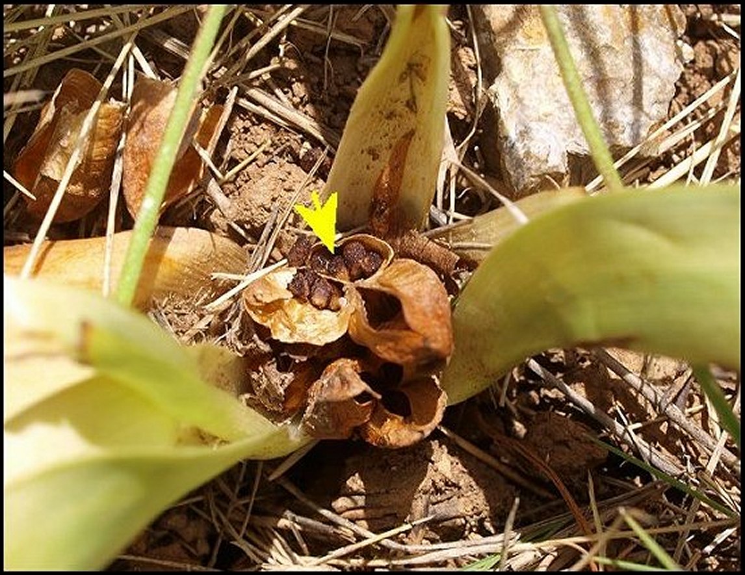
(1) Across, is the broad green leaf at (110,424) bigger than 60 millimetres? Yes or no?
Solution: no
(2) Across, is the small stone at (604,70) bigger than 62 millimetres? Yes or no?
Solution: no
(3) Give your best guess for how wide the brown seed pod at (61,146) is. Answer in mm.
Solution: 13 millimetres
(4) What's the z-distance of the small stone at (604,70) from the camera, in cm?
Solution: 23.3 centimetres
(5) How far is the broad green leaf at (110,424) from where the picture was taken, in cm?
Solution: 17.2 centimetres
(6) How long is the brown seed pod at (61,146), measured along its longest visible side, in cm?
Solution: 2.2 centimetres
